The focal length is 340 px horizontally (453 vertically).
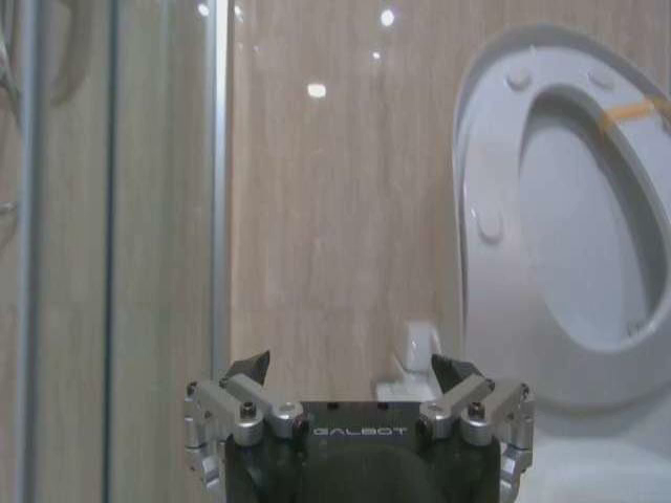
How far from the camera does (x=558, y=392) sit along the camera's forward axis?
0.449m

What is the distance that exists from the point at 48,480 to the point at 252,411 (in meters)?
0.336

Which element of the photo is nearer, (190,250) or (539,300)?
(539,300)

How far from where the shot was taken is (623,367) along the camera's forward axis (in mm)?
445

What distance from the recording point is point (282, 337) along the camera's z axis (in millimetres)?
775

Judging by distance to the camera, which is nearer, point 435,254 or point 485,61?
point 485,61

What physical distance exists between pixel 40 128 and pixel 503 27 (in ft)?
3.027

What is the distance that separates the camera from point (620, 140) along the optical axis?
51.9 centimetres

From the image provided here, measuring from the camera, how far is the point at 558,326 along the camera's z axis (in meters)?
0.436

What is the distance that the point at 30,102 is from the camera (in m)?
0.323

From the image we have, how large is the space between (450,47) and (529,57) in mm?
303

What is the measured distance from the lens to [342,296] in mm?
789

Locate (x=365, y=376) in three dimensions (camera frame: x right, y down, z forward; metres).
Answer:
(0.061, 0.210, 0.785)

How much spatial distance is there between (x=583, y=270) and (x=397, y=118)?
0.463 metres

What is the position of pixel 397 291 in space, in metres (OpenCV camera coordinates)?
(0.138, 0.064, 0.797)

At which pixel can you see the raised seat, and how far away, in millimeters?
[492,157], 504 millimeters

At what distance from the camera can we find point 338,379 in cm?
77.9

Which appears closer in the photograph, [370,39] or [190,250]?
[190,250]
